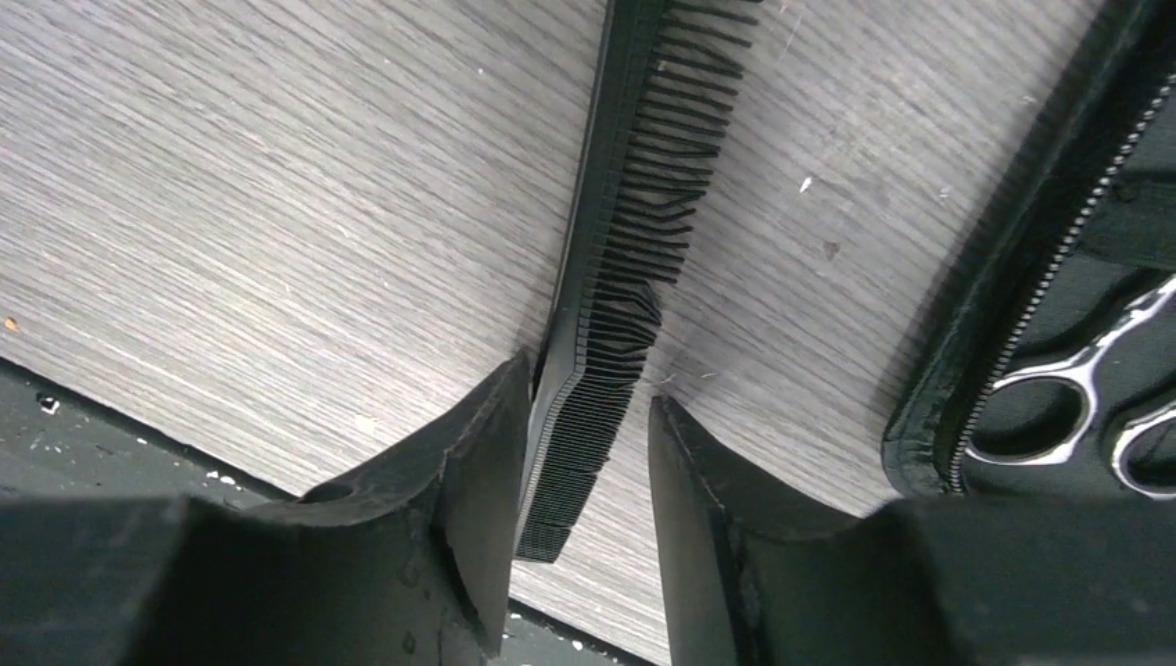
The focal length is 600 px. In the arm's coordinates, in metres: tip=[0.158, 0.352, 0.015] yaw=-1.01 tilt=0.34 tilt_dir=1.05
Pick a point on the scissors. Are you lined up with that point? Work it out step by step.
Scissors: pixel (1071, 371)
Going straight down, the gripper lands at: (579, 399)
Gap right in the picture ≈ 0.098 m
Gap up in the picture ≈ 0.028 m
Picture right, in the arm's axes = (cos(yaw), sin(yaw)) = (cos(-1.01), sin(-1.01)) = (0.532, -0.847)
Picture up, in the arm's axes = (-sin(yaw), cos(yaw)) = (0.847, 0.532)
Move = gap right × picture right + gap up × picture up = 0.098 × (0.532, -0.847) + 0.028 × (0.847, 0.532) = (0.076, -0.068) m
New position = tip + move = (0.158, 0.352) + (0.076, -0.068) = (0.234, 0.284) m
Length of the move = √(0.076² + (-0.068)²) = 0.102 m
Lined up (within 0.02 m)? 0.102 ≥ 0.02, so no
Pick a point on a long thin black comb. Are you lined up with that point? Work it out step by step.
Long thin black comb: pixel (667, 68)
Going straight down, the gripper lands at: (579, 399)
Gap right in the picture ≈ 0.017 m
Gap up in the picture ≈ 0.078 m
Picture right, in the arm's axes = (cos(yaw), sin(yaw)) = (cos(-1.01), sin(-1.01)) = (0.532, -0.847)
Picture up, in the arm's axes = (-sin(yaw), cos(yaw)) = (0.847, 0.532)
Move = gap right × picture right + gap up × picture up = 0.017 × (0.532, -0.847) + 0.078 × (0.847, 0.532) = (0.075, 0.027) m
New position = tip + move = (0.158, 0.352) + (0.075, 0.027) = (0.233, 0.379) m
Length of the move = √(0.075² + 0.027²) = 0.080 m
Lined up (within 0.02 m)? 0.080 ≥ 0.02, so no
